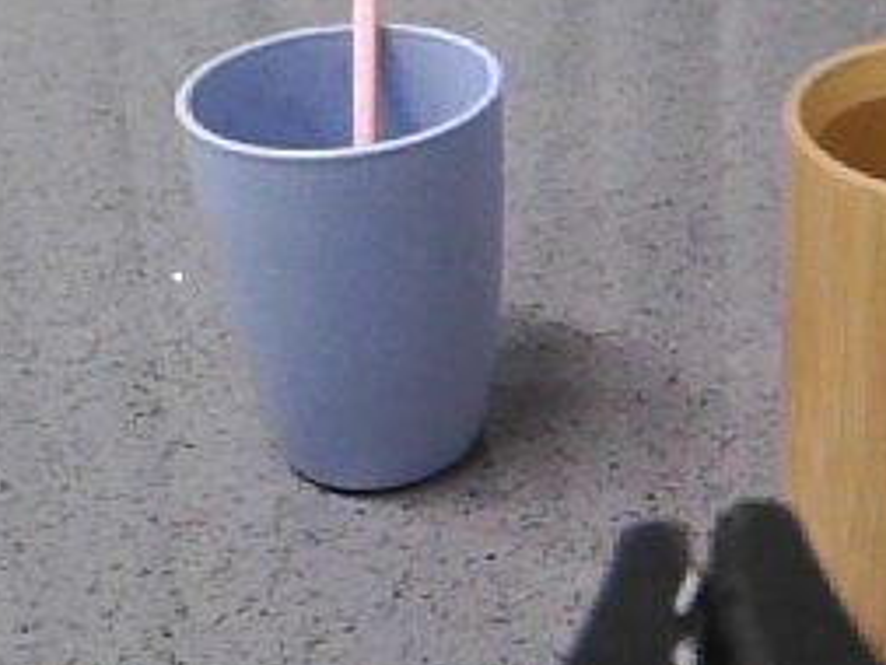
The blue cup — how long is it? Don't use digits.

One hundred nineteen millimetres

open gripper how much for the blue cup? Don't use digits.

Sixty-eight millimetres

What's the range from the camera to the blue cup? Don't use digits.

Four hundred millimetres

